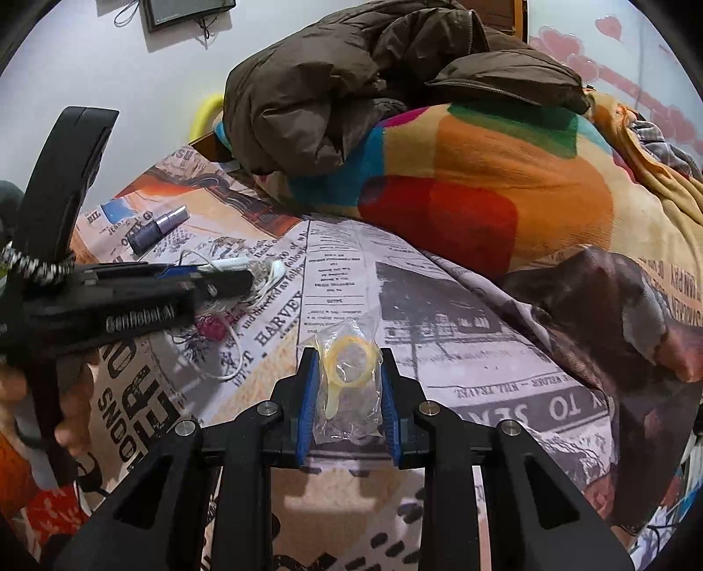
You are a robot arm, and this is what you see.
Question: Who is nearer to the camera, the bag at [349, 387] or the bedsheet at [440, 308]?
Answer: The bag sits closer.

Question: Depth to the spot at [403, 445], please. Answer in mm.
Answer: Maybe 63 mm.

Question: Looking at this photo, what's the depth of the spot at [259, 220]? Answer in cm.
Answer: 25.4 cm.

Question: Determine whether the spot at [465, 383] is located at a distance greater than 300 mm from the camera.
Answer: No.

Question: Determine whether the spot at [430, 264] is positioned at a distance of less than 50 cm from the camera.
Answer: Yes.

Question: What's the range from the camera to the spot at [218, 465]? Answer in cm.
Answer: Roughly 6.0 cm from the viewpoint.

